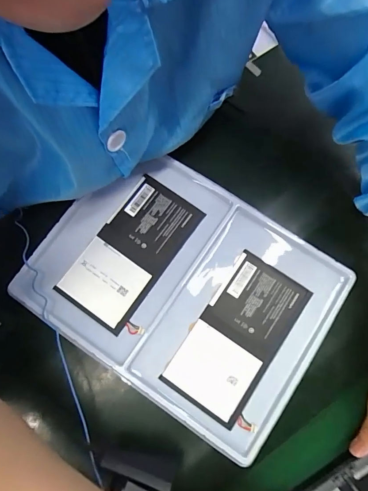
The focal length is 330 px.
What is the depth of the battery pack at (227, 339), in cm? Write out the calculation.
Edges: (280, 272), (194, 405)
Actual size ≈ 17.4 cm
Size in pixels = √((280 − 194)² + (405 − 272)²) = 158 px
Distance = focal length × actual size / size in pixels = 330 × 17.4 / 158 = 36.3 cm
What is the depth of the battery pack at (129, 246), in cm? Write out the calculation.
Edges: (176, 194), (86, 313)
Actual size ≈ 17.4 cm
Size in pixels = √((176 − 86)² + (313 − 194)²) = 149 px
Distance = focal length × actual size / size in pixels = 330 × 17.4 / 149 = 38.5 cm
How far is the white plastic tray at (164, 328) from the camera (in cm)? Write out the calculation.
Edges: (67, 210), (302, 378)
Actual size ≈ 32.8 cm
Size in pixels = √((302 − 67)² + (378 − 210)²) = 289 px
Distance = focal length × actual size / size in pixels = 330 × 32.8 / 289 = 37.5 cm
